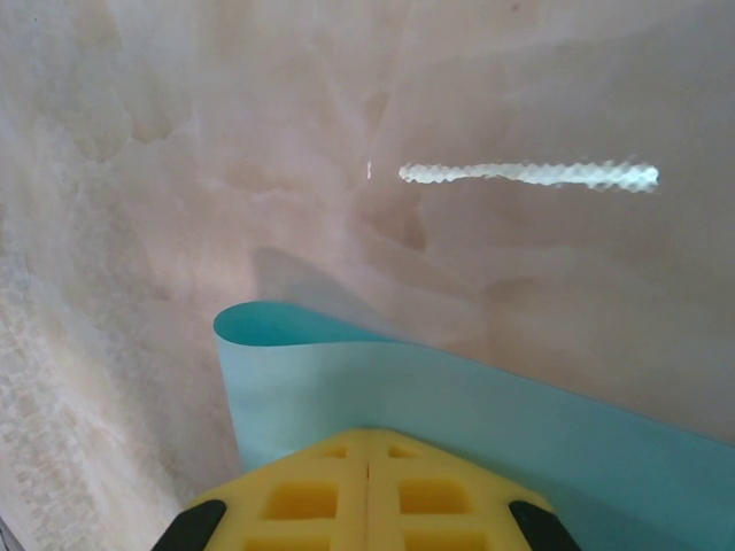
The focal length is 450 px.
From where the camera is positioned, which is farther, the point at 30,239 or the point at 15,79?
the point at 30,239

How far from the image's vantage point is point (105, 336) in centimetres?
16.5

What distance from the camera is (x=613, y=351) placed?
0.06m

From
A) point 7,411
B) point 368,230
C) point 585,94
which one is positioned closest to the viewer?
point 585,94

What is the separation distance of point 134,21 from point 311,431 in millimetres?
100

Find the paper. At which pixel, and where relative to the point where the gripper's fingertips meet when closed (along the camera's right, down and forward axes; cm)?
(459,396), offset (1.5, -1.6, -1.8)

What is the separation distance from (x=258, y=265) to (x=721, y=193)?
81 millimetres

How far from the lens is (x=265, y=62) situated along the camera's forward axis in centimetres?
8.2

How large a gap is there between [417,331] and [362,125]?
0.04 m

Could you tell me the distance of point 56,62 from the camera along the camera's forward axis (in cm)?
12.8

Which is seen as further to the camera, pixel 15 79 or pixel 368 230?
pixel 15 79

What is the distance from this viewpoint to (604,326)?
0.06 m

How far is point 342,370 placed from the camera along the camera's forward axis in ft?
0.28

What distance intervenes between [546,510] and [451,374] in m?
0.02

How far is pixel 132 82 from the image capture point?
0.356ft

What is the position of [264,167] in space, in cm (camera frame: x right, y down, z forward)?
(-2.1, -2.3, 9.0)

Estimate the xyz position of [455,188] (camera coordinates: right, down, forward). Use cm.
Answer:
(1.3, -1.4, 6.7)

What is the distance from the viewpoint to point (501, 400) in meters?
0.07
